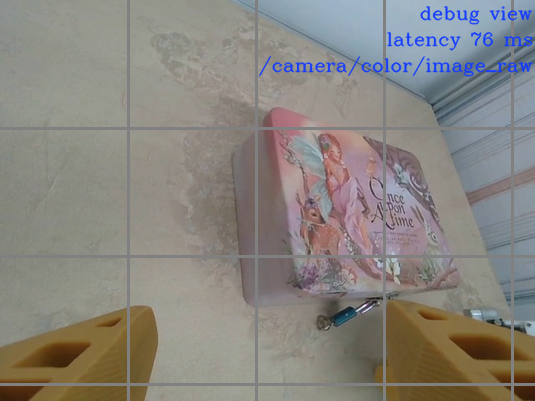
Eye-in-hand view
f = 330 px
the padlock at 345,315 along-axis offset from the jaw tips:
182 millimeters.
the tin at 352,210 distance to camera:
319 millimeters.
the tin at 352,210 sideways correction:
Right 84 millimeters.
